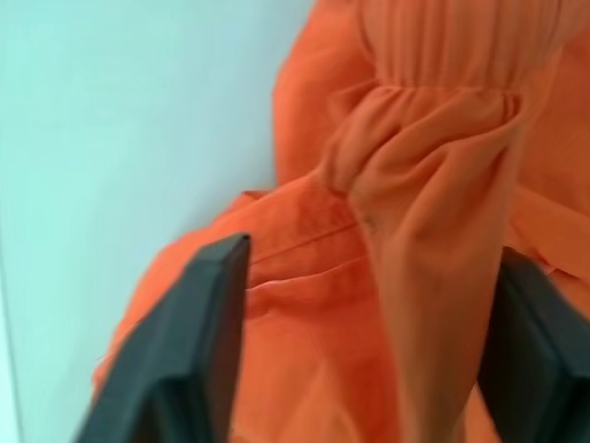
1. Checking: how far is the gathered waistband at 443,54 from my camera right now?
2.7 inches
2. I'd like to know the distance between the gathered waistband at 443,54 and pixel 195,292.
2.1 inches
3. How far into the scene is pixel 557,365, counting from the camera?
2.5 inches
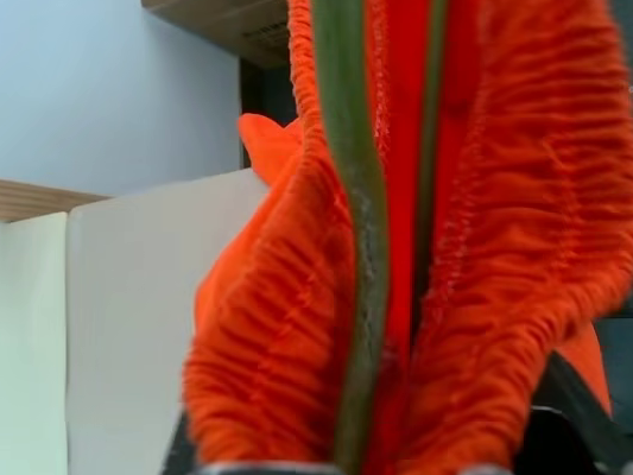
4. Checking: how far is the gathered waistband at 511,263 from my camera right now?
2.7 inches
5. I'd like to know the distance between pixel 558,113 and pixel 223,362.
2.4 inches
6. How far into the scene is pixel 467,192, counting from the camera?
2.9 inches
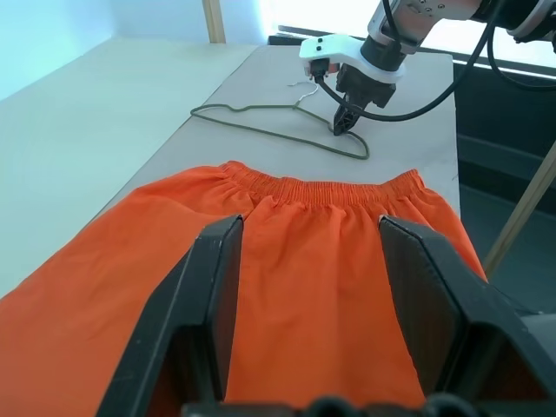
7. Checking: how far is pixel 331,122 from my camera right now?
20.6 inches
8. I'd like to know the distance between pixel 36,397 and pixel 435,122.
21.7 inches
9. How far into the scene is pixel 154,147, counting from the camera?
20.3 inches
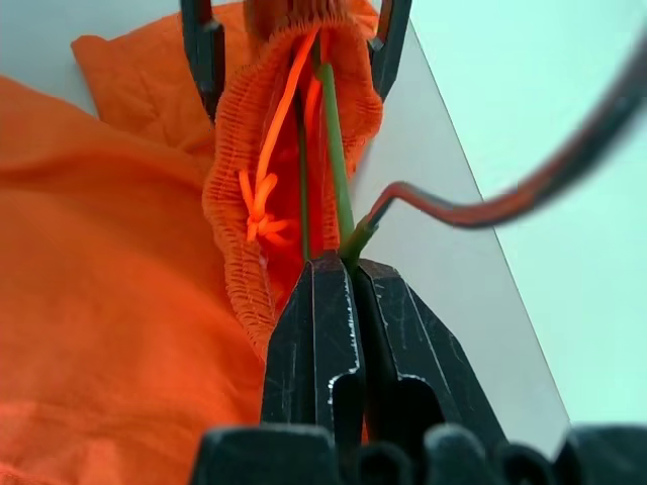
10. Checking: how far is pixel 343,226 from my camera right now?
3.7 inches
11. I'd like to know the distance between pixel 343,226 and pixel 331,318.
1.3 inches
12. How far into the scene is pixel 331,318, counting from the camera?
2.6 inches
